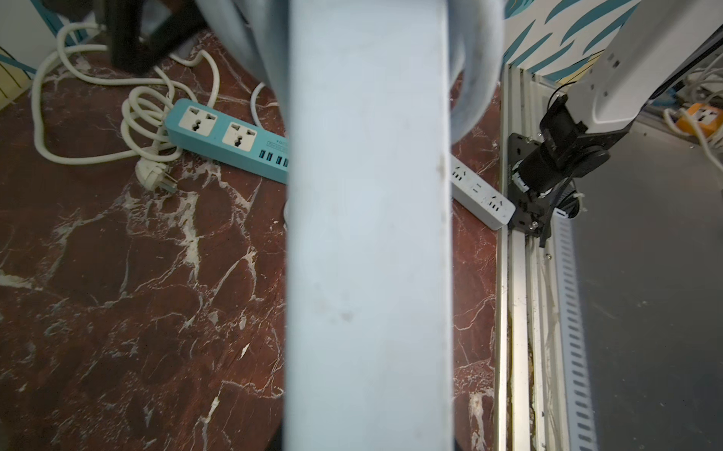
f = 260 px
How far is pixel x=104, y=176 from me, looking through this camera in m? Answer: 0.326 m
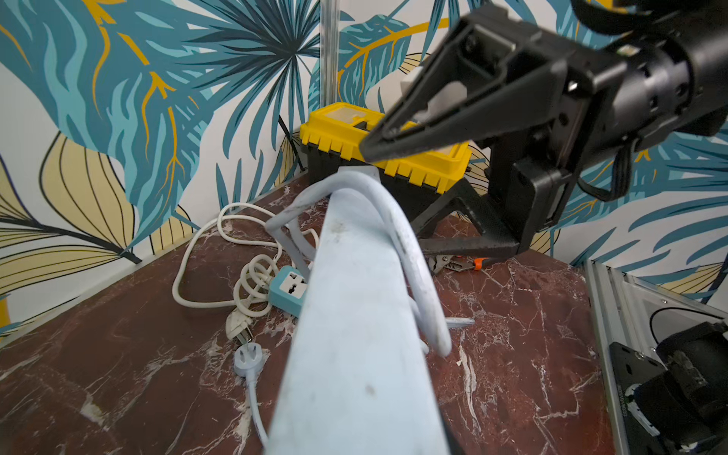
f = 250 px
How far is pixel x=629, y=280 from me, looking through this camera in m? Answer: 0.558 m
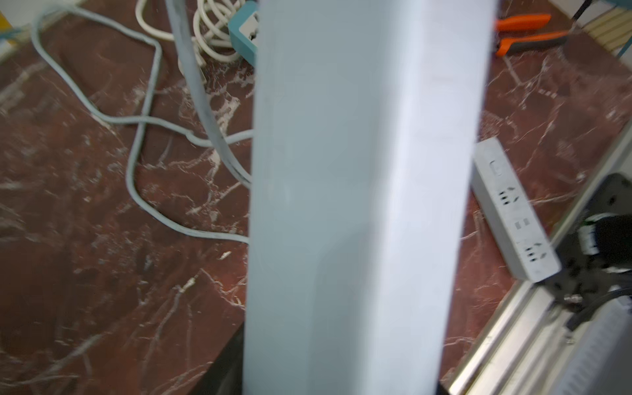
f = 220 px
How far is pixel x=559, y=382 from me, looking through this camera in m? Answer: 0.277 m
